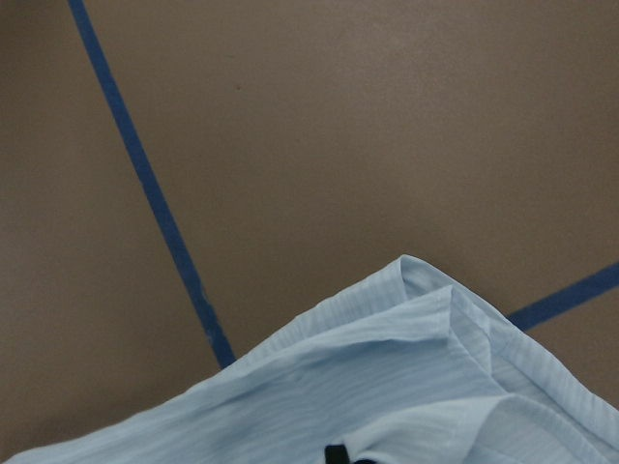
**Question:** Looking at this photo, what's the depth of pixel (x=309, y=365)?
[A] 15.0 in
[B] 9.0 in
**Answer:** [B] 9.0 in

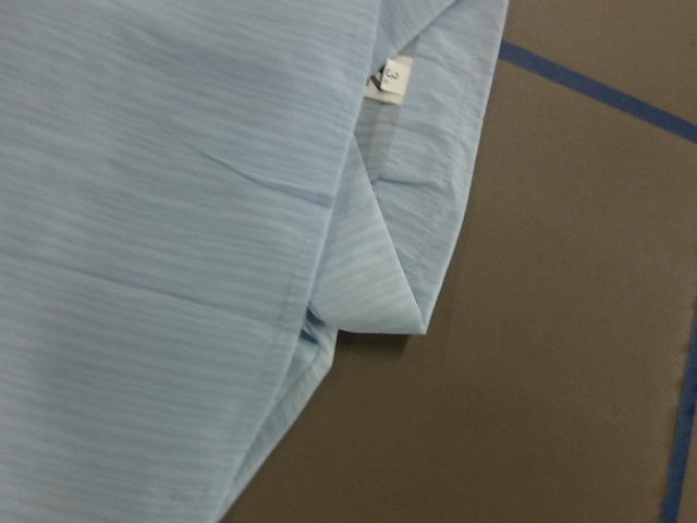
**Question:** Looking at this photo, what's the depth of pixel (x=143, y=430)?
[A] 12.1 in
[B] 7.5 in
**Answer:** [B] 7.5 in

